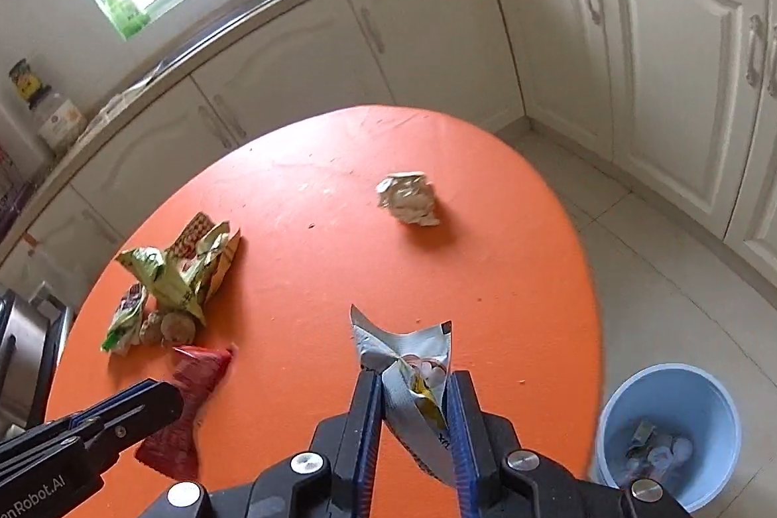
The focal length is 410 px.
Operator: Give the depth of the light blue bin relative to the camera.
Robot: ~26 inches.
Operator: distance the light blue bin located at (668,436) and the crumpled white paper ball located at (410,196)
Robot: ~29 inches.
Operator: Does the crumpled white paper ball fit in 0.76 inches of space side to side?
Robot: No.
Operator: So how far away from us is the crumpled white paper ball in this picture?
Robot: ~10 inches.
